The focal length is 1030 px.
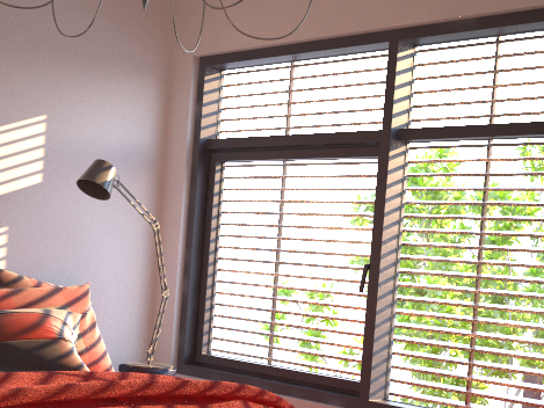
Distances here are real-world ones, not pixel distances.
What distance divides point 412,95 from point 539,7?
849 millimetres

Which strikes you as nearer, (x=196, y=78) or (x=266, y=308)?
(x=266, y=308)

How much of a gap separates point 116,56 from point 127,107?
301mm

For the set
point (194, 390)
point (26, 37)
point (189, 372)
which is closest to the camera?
point (194, 390)

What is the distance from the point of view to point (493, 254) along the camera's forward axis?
16.0 ft

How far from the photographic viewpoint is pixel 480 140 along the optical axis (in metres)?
5.01

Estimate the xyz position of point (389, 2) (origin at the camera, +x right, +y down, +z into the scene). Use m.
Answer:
(0.58, -1.00, 5.27)

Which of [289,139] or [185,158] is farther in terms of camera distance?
[185,158]

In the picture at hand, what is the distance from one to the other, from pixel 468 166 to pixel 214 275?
190cm

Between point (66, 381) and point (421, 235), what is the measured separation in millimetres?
2063

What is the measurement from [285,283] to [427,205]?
105 centimetres

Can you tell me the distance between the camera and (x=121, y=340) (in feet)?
20.3

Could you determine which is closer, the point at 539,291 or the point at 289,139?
the point at 539,291

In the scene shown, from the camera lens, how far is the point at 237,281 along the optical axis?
6.12 meters

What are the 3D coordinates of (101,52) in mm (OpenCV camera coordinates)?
(-997, -877, 6091)

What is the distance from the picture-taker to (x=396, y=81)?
5265mm

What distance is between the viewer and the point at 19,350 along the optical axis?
14.8ft

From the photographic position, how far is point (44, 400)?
11.5ft

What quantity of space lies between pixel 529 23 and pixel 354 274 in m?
1.56

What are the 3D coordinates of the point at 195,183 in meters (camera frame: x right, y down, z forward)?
(-0.47, -0.12, 6.29)

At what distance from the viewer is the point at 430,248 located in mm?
5146

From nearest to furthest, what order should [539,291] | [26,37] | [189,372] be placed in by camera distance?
[539,291], [26,37], [189,372]

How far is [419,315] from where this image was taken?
16.9 feet
